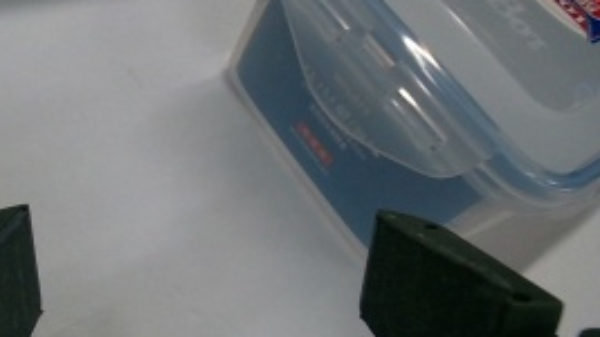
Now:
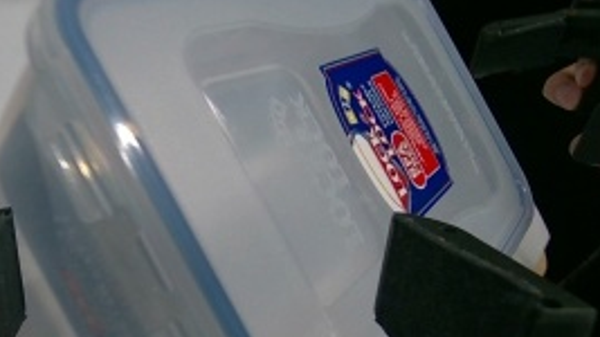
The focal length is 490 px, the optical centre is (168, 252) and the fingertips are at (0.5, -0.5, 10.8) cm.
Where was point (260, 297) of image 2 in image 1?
[464, 69]
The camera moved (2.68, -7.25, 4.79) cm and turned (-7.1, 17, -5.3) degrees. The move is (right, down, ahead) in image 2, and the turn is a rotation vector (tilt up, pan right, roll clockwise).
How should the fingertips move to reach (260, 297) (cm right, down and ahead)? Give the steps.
Same point in image 1: (464, 69)
Lens distortion: small
Without the rotation = (464, 69) rotated by (7.1, -17, 5.3) degrees = (317, 45)
Parallax in y = 45 − 297 = -252 px
Pixels from centre = 45 − 252 = -207 px
Depth = (focal length × move down − pixels from centre × move ahead) ÷ parallax = (490 × (-7.25) − (-207) × 4.79) ÷ (-252) = (-3552.5 − (-991.53)) ÷ (-252) = -2560.97 ÷ (-252) = 10.2 cm
Right of the camera = (x − centre x) × depth ÷ focal length = (260 − 168) × 10.2 ÷ 490 = 1.9 cm
Down from the camera = (y − centre y) × depth ÷ focal length = (297 − 252) × 10.2 ÷ 490 = 0.9 cm
From the fingertips = (right, down, depth) − fingertips = (1.9, 0.9, 10.2) − (0.5, -0.5, 10.8) = (1.4, 1.4, -0.6) cm
If I closed now, would that point be between the fingertips? maybe
